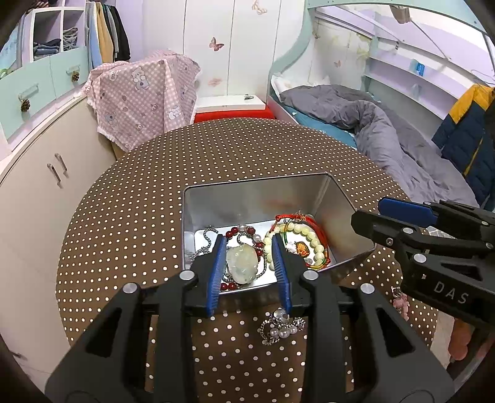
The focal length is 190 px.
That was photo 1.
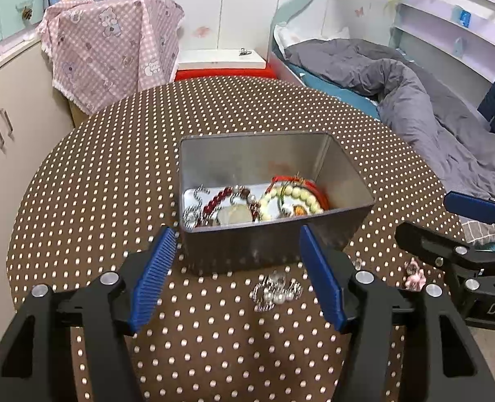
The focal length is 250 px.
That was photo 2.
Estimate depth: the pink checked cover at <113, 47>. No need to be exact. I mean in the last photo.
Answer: About 0.77 meters
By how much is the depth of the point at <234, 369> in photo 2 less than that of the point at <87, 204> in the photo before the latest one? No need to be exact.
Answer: 0.06 meters
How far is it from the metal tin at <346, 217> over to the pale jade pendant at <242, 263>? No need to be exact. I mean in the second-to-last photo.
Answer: About 0.10 meters
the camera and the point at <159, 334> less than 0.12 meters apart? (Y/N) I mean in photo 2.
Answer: N
